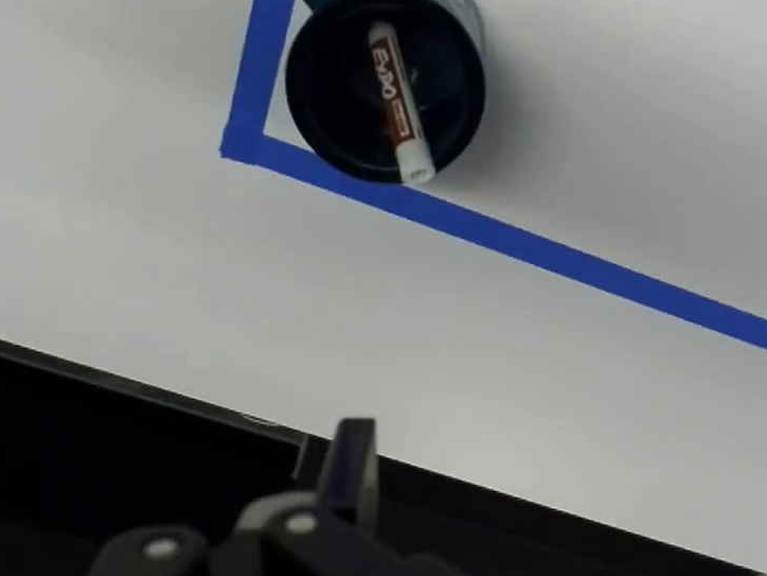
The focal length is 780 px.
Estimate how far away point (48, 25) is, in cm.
48.4
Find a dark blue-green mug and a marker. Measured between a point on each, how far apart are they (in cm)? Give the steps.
Dark blue-green mug: pixel (341, 87), depth ≈ 44.3 cm
Marker: pixel (394, 96), depth ≈ 41.5 cm
Difference across the image ≈ 3.5 cm
Depth difference = 44.3 − 41.5 = 2.8 cm
Straight-line distance = √(difference across the image² + depth difference²) = √(3.5² + 2.8²) = 4.5 cm
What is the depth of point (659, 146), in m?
0.50
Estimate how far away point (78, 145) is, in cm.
53.1
